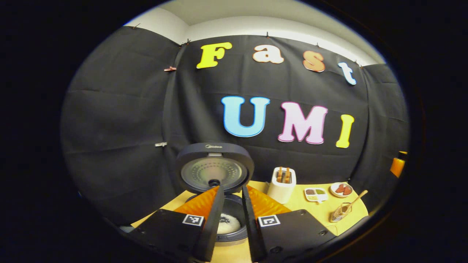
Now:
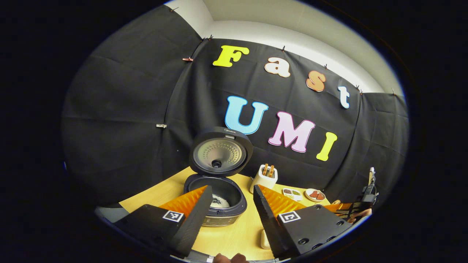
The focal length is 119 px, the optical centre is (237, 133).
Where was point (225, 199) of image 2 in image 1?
[233, 216]
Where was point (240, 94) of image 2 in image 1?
[235, 93]
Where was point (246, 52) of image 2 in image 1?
[229, 46]
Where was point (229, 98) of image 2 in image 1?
[223, 99]
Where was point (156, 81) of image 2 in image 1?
[142, 99]
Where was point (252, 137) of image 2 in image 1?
[258, 138]
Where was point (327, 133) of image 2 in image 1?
[343, 116]
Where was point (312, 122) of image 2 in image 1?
[323, 107]
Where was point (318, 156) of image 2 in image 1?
[338, 144]
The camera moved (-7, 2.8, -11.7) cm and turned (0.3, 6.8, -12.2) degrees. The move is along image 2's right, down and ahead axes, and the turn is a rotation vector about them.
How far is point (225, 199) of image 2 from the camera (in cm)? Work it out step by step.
Match in image 1: (233, 216)
Lens distortion: too large to triangulate
Depth by eye ≈ 43.4 cm
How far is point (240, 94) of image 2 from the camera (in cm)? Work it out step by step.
Match in image 1: (235, 93)
Lens distortion: too large to triangulate
Depth by eye ≈ 90.8 cm
